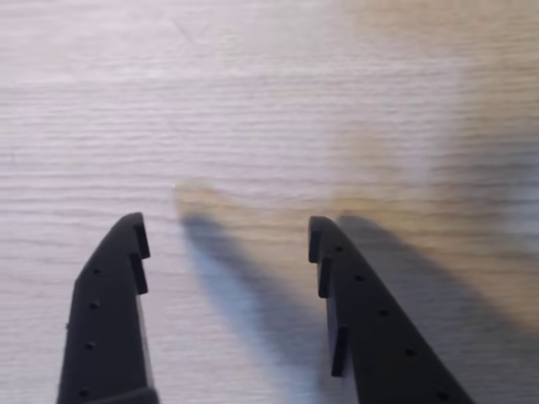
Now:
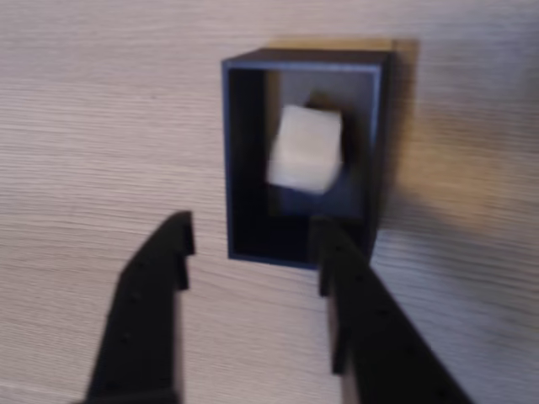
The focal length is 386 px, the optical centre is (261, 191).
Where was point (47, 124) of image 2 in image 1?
out of view
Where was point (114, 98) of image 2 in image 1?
out of view
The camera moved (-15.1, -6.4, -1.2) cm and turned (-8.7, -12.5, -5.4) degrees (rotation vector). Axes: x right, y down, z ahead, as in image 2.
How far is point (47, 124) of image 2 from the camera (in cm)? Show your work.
Same point in image 1: out of view, so can't triangulate
Depth ~ 19.2 cm
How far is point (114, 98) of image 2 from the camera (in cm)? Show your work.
Same point in image 1: out of view, so can't triangulate
Depth ~ 17.5 cm
